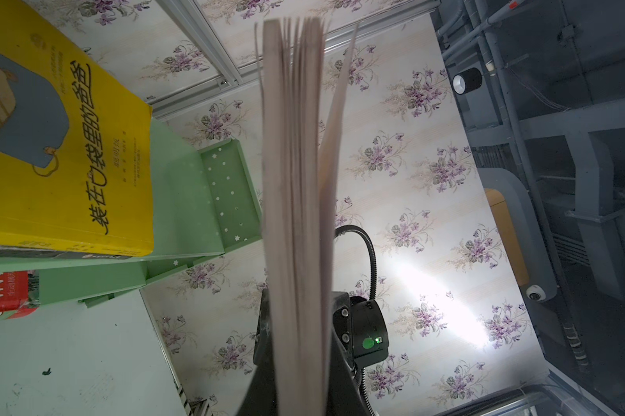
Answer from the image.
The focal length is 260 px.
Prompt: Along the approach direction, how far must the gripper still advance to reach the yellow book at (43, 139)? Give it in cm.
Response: 8.8

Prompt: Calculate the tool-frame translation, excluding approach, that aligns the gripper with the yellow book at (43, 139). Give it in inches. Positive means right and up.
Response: -6.1, 1.5

